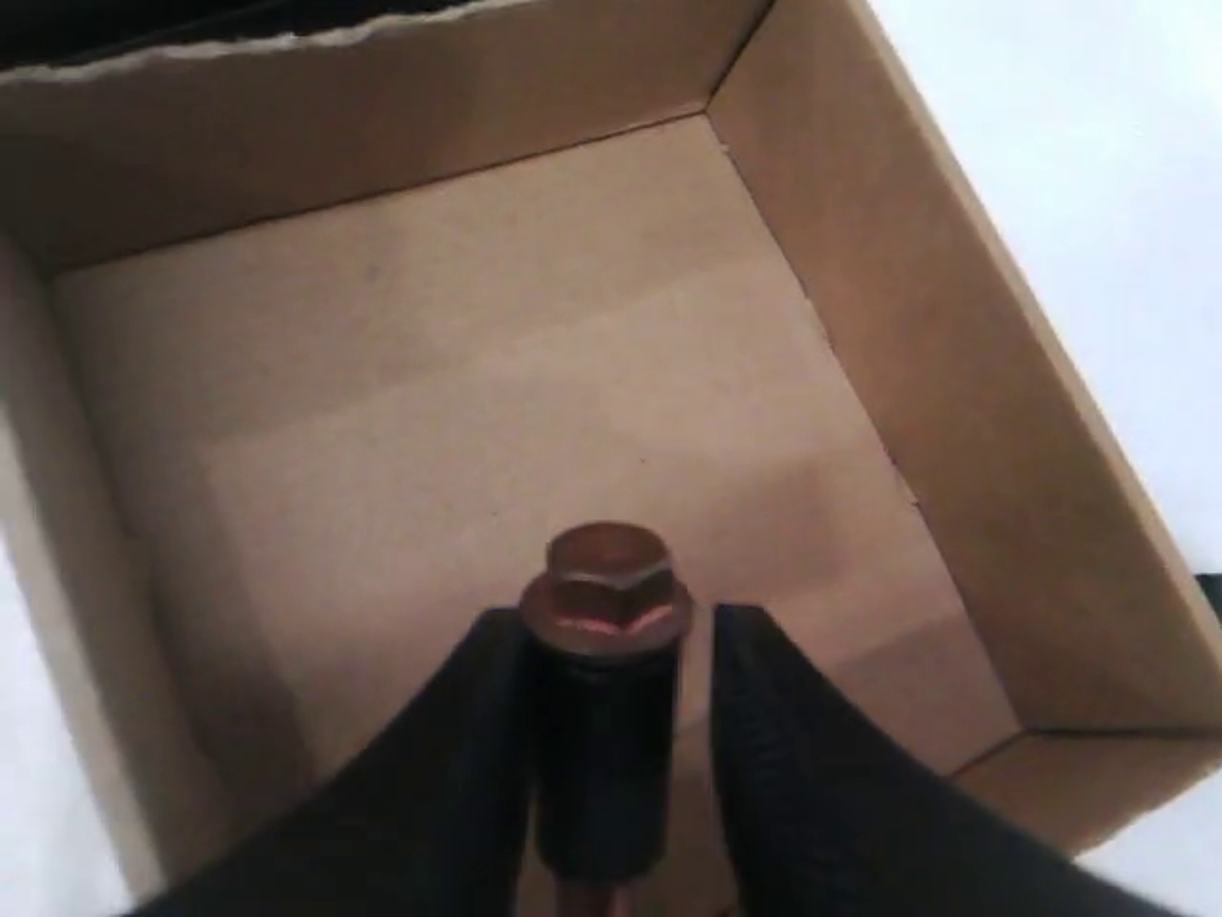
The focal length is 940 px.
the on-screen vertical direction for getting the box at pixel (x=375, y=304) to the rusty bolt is down
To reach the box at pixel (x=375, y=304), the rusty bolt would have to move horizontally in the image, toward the left.
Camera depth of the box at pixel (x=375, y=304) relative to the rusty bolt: farther.
